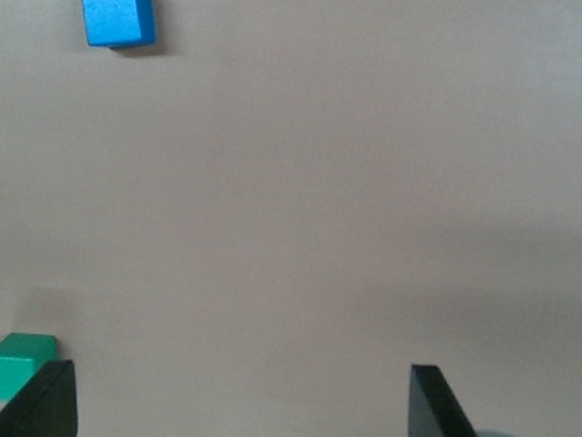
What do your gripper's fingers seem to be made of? Black plastic or rubber
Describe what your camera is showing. A blue block and a green block sit far apart on a plain greyish-beige surface, with two dark gripper fingers at the bottom edge.
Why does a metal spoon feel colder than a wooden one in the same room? Metal conducts heat away from your hand faster than wood does.
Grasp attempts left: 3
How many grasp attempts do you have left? I have 3 grasp attempts left.
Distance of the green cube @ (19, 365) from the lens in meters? 0.566 m
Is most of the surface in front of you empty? Yes, most of it.
